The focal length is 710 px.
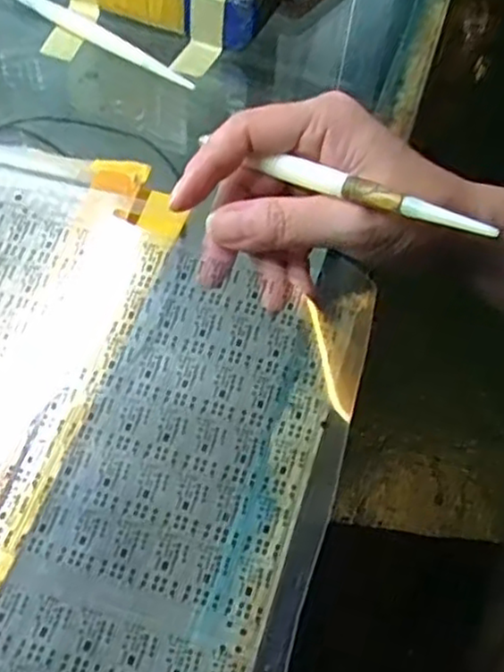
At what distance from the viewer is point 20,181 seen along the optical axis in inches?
13.38

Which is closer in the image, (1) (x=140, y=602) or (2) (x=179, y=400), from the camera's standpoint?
(1) (x=140, y=602)

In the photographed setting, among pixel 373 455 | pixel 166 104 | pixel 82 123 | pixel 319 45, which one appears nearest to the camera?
pixel 166 104

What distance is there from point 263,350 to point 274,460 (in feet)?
0.14

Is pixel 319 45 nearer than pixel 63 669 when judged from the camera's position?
No

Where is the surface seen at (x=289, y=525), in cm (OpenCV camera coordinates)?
(1.3, 6.7, 24.6)

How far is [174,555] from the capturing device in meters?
0.24

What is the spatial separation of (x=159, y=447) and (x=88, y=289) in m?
0.07

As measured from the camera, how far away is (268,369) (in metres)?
0.27

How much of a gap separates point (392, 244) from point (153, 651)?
6.99 inches

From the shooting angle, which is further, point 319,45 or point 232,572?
point 319,45

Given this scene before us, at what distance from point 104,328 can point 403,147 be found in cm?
14.4

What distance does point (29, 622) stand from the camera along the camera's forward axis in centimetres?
22.7

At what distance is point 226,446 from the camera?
0.26 meters

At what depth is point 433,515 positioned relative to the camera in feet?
3.79

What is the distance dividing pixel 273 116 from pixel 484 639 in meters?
0.33

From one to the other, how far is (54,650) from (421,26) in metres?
0.41

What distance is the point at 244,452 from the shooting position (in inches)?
10.14

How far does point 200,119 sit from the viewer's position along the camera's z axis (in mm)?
470

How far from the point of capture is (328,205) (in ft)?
0.93

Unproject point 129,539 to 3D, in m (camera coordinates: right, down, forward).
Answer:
(-0.043, 0.071, 0.244)

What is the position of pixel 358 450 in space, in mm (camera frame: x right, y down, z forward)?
(183, 197, 1206)

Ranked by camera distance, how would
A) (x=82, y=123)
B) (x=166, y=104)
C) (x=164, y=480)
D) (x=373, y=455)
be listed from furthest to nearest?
1. (x=373, y=455)
2. (x=82, y=123)
3. (x=166, y=104)
4. (x=164, y=480)
